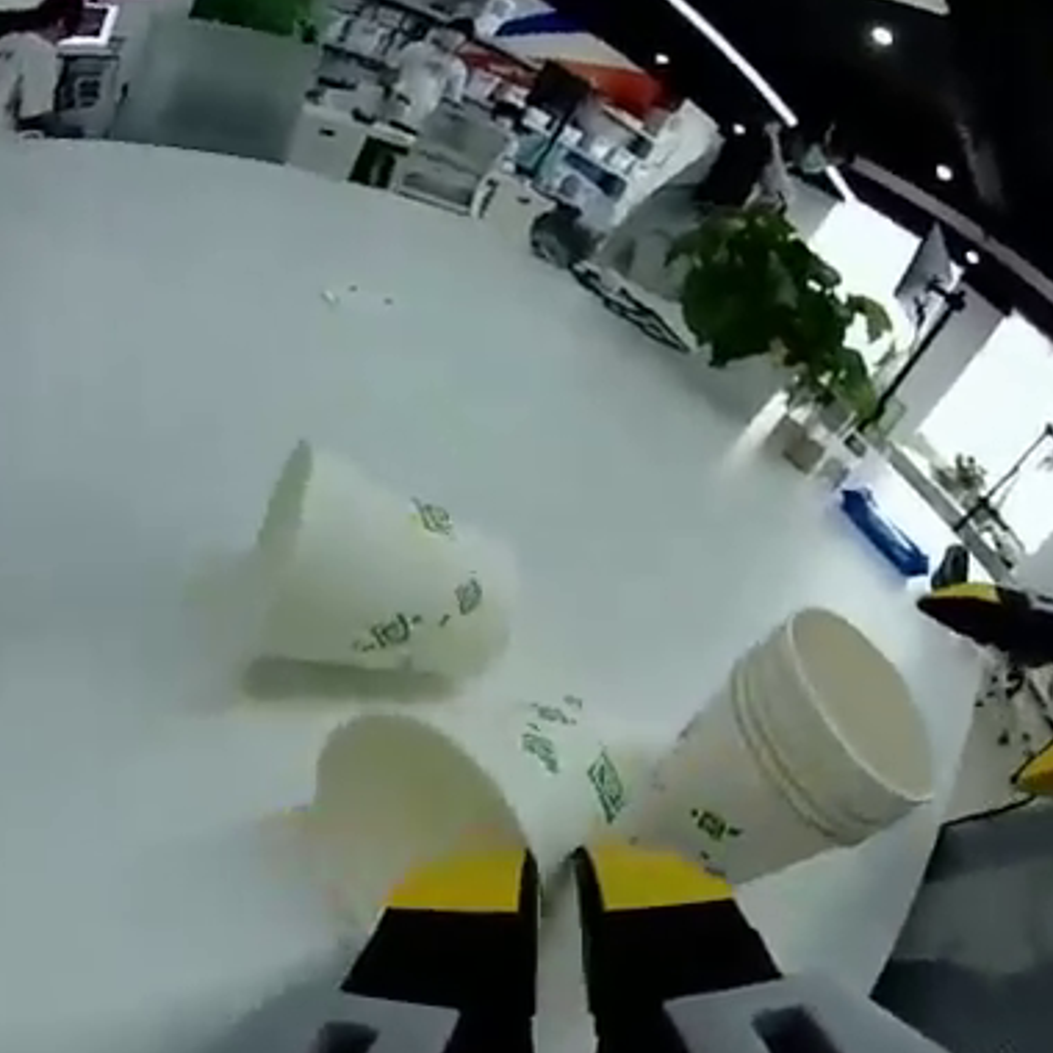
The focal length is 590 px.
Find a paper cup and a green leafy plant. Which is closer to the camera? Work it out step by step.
Paper cup: pixel (375, 580), depth ≈ 16.4 cm
Green leafy plant: pixel (755, 295), depth ≈ 70.4 cm
Comparison: 16.4 < 70.4
Answer: paper cup
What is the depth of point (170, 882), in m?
0.12
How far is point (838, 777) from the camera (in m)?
0.13
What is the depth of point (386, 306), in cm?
46.3
